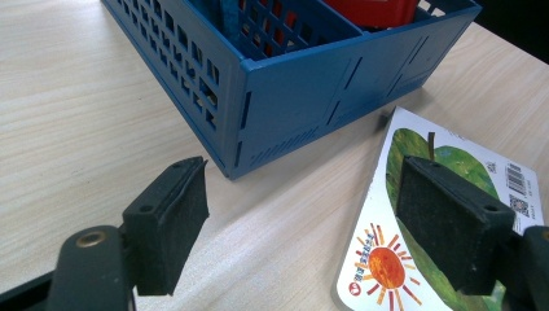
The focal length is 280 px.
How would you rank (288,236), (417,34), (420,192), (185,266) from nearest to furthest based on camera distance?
(420,192) → (185,266) → (288,236) → (417,34)

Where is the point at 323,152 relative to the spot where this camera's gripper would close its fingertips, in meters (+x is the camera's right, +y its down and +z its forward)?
(0.028, -0.010, 0.109)

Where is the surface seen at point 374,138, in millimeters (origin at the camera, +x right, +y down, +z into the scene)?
(87, -15, 245)

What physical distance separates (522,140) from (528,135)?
0.018 m

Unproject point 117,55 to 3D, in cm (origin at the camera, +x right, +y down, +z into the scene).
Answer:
(-13.6, -8.6, 24.0)

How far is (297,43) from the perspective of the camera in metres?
0.207

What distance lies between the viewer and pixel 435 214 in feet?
0.261

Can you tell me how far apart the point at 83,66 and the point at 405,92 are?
11.60 inches

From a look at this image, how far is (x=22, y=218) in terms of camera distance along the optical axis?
149 mm

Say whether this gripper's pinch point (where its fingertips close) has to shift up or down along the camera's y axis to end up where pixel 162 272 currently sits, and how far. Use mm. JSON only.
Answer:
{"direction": "down", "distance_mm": 20}

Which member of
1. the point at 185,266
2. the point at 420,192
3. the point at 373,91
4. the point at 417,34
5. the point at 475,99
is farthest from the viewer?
the point at 475,99

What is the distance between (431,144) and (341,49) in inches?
5.29

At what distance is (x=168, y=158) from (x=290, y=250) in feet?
0.329

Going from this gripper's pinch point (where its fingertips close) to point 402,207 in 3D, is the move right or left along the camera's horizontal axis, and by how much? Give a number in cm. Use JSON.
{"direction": "right", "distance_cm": 3.4}

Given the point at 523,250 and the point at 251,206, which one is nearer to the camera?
the point at 523,250

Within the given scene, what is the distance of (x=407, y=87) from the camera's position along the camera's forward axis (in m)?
0.276

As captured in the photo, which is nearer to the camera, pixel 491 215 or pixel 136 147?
pixel 491 215

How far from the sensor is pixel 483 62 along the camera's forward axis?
1.283 ft

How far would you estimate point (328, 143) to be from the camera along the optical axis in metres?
0.229

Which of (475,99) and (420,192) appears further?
(475,99)

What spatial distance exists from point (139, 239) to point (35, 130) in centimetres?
17.4

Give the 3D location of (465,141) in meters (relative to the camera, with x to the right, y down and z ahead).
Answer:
(0.166, -0.012, 0.243)

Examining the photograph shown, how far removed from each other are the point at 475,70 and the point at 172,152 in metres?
0.397

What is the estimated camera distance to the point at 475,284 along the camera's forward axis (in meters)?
0.070

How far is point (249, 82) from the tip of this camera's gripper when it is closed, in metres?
0.047

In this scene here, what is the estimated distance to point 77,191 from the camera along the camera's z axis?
163 mm

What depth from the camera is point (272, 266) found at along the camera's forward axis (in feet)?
0.529
